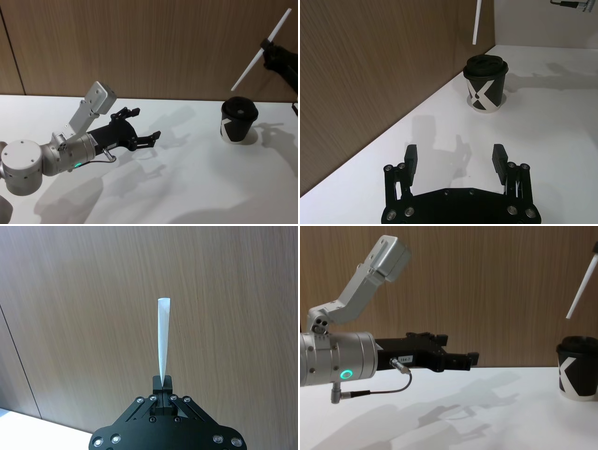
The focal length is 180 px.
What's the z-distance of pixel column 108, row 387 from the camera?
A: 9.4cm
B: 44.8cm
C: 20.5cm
B
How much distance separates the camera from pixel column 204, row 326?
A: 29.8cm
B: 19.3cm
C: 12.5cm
A
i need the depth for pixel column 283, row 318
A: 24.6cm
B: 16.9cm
A
